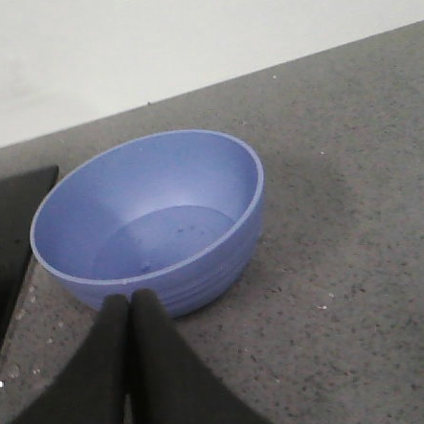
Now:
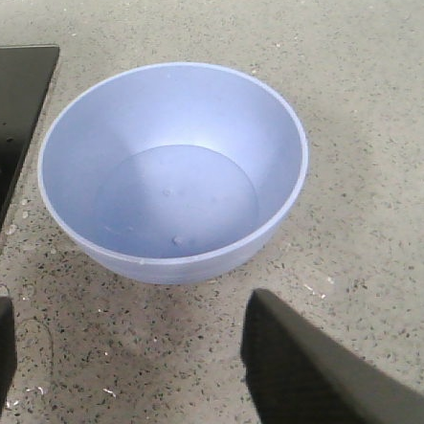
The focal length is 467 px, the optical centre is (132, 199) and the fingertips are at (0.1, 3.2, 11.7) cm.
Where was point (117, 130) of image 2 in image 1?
[104, 204]
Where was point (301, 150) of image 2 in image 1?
[257, 169]
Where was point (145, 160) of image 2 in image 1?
[135, 226]
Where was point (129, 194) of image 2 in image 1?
[122, 255]
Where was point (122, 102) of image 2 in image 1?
[105, 179]
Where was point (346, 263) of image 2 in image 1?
[341, 274]
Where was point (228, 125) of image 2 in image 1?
[201, 178]
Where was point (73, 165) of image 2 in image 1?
[67, 238]
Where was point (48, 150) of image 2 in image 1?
[39, 224]
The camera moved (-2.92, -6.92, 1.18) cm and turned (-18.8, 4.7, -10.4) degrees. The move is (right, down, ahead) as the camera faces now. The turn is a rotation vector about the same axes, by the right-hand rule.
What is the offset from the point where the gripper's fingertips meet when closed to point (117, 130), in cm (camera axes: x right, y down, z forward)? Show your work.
Match in image 1: (104, 204)
Lens distortion: small
Corrected for the turn = (104, 204) rotated by (18.8, -4.7, 10.4) degrees = (77, 36)
Shift in y = 36 - 130 = -94 px
Pixels from centre = 36 - 199 = -163 px
Depth = (focal length × move down - pixels from centre × move ahead) / shift = (467 × (-6.92) - (-163) × 1.18) / (-94) = (-3231.64 - (-192.34)) / (-94) = -3039.3 / (-94) = 32.3 cm
Right of the camera = (x - centre x) × depth / focal length = (117 - 132) × 32.3 / 467 = -1.0 cm
Down from the camera = (y - centre y) × depth / focal length = (130 - 199) × 32.3 / 467 = -4.8 cm
From the fingertips = (right, down, depth) - fingertips = (-1.0, -4.8, 32.3) - (0.1, 3.2, 11.7) = (-1.1, -8.0, 20.6) cm
Between the fingers? no
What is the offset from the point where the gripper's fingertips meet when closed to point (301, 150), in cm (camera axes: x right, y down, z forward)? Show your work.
Match in image 1: (257, 169)
Lens distortion: small
Corrected for the turn = (257, 169) rotated by (18.8, -4.7, 10.4) degrees = (242, 31)
Shift in y = 31 - 150 = -119 px
Pixels from centre = 31 - 199 = -168 px
Depth = (focal length × move down - pixels from centre × move ahead) / shift = (467 × (-6.92) - (-168) × 1.18) / (-119) = (-3231.64 - (-198.24)) / (-119) = -3033.4 / (-119) = 25.5 cm
Right of the camera = (x - centre x) × depth / focal length = (301 - 132) × 25.5 / 467 = 9.2 cm
Down from the camera = (y - centre y) × depth / focal length = (150 - 199) × 25.5 / 467 = -2.7 cm
From the fingertips = (right, down, depth) - fingertips = (9.2, -2.7, 25.5) - (0.1, 3.2, 11.7) = (9.1, -5.9, 13.8) cm
Between the fingers? no
